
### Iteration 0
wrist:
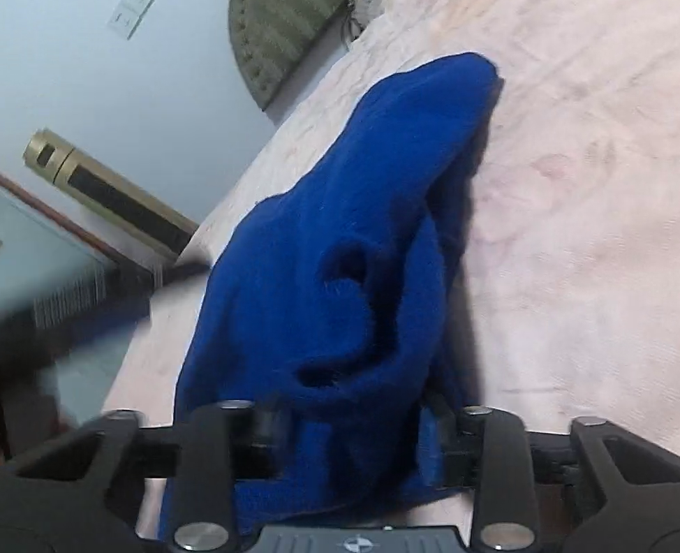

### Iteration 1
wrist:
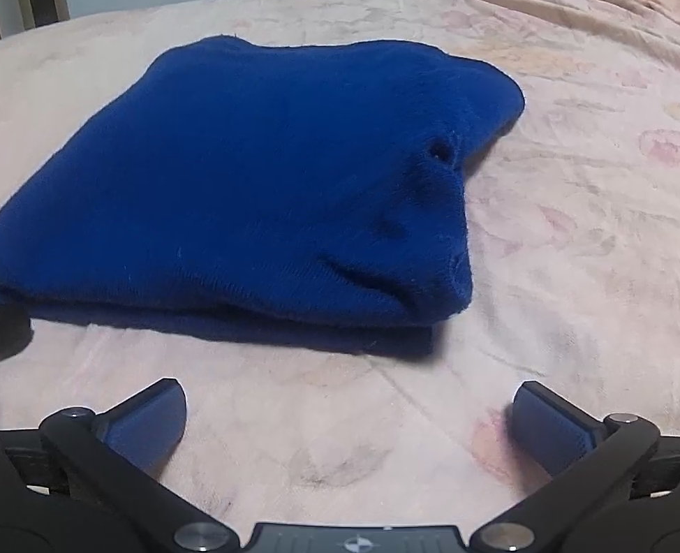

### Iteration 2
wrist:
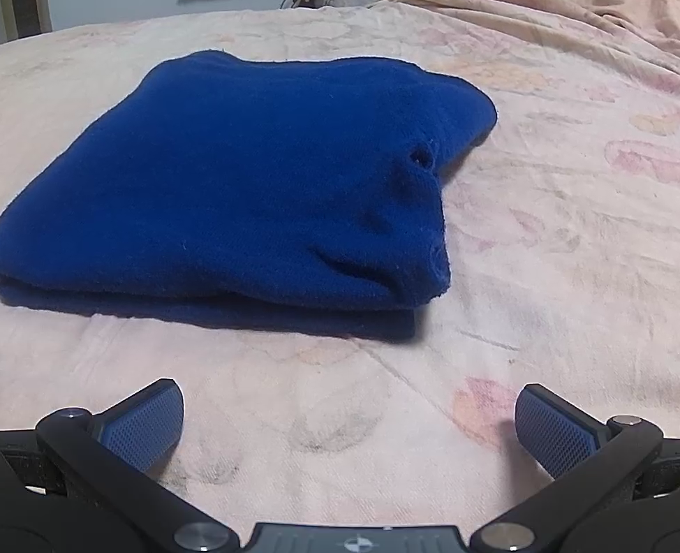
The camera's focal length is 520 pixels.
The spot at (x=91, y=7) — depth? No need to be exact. approx. 132 cm
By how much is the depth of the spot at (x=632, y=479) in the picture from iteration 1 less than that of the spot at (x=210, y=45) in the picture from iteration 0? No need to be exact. 137 cm
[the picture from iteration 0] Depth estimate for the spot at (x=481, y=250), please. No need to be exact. approx. 19 cm
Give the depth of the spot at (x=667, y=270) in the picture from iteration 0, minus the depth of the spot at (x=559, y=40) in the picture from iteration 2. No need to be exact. -38 cm
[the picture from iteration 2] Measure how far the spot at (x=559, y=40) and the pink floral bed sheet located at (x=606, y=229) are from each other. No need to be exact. approx. 36 cm
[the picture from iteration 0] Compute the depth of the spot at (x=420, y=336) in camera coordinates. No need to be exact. approx. 14 cm
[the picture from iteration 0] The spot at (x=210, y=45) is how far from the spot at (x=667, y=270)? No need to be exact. approx. 158 cm
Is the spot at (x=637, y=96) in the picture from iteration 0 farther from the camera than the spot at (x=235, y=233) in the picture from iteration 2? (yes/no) no
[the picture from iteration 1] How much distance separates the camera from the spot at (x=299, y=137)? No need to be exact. approx. 23 cm
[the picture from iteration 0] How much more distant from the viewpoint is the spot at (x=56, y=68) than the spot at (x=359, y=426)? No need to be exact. approx. 130 cm
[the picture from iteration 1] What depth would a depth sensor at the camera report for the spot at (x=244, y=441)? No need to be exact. approx. 15 cm
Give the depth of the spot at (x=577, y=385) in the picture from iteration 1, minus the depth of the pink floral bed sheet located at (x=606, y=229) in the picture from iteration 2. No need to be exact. -9 cm
